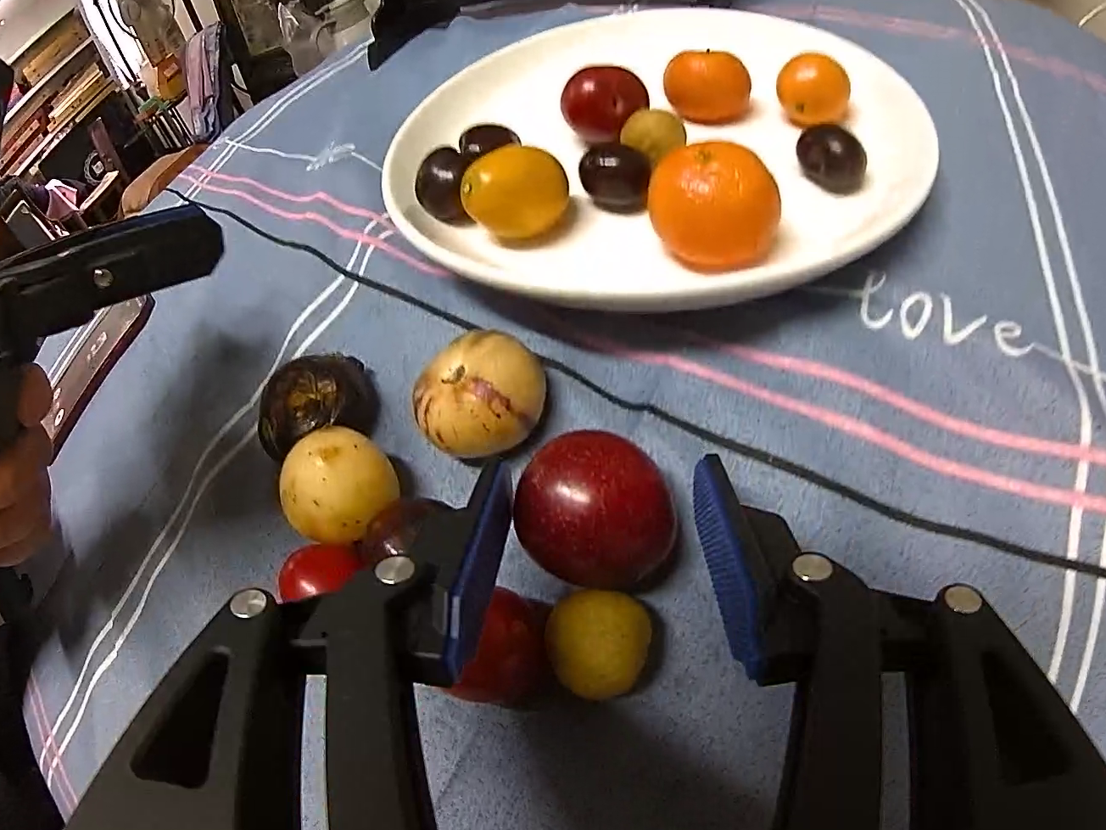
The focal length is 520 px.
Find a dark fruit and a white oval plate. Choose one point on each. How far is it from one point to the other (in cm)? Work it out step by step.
Dark fruit: pixel (615, 172), depth: about 19.4 cm
White oval plate: pixel (606, 260), depth: about 19.4 cm
Offset in the image plane: about 3.5 cm
Depth offset = 19.4 - 19.4 = 0.0 cm
Distance = sqrt(offset in the image plane^2 + depth offset^2) = sqrt(3.5^2 + 0.0^2) = 3.5 cm
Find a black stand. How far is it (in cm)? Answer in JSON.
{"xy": [412, 8], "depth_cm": 45.9}
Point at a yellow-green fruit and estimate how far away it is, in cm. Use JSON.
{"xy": [596, 631], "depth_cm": 10.3}
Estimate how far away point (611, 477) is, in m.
0.112
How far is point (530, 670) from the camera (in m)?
0.102
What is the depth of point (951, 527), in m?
0.115
